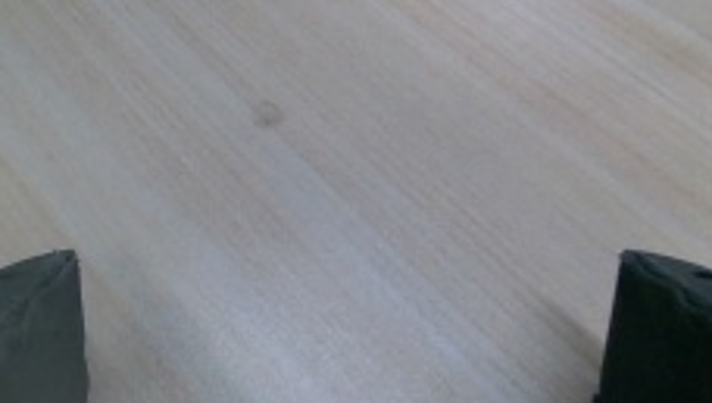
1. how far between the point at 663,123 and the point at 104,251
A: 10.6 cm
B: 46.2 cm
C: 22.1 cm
A
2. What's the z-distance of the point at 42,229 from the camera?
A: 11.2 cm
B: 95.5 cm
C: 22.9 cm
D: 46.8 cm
A
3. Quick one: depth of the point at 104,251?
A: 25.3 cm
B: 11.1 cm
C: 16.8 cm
B
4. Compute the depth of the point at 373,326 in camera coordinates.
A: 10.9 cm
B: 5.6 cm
A
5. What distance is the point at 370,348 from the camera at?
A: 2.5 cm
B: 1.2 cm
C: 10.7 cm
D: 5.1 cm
C
